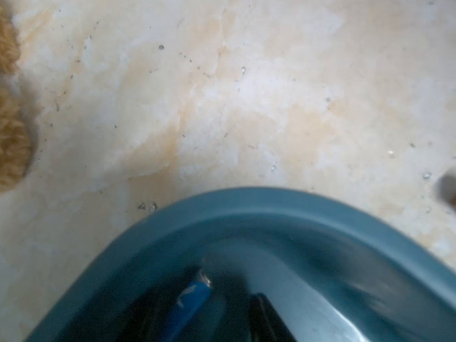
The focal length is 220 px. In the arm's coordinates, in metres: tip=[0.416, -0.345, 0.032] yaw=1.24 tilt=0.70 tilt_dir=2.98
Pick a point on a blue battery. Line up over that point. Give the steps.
Blue battery: at (194, 296)
Where the gripper would land: (214, 297)
Offset right in the picture ~ -0.009 m
Offset up in the picture ~ 0.001 m
Picture right, in the arm's axes = (cos(yaw), sin(yaw)) = (cos(1.24), sin(1.24)) = (0.325, 0.946)
Picture up, in the arm's axes = (-sin(yaw), cos(yaw)) = (-0.946, 0.325)
Move = offset right * picture right + offset up * picture up = -0.009 * (0.325, 0.946) + 0.001 * (-0.946, 0.325) = (-0.004, -0.008) m
Goal = tip + move = (0.416, -0.345) + (-0.004, -0.008) = (0.412, -0.353) m
Length of the move = sqrt((-0.004)**2 + (-0.008)**2) = 0.009 m
Lined up already (within 0.02 m)? 0.009 < 0.02, so yes
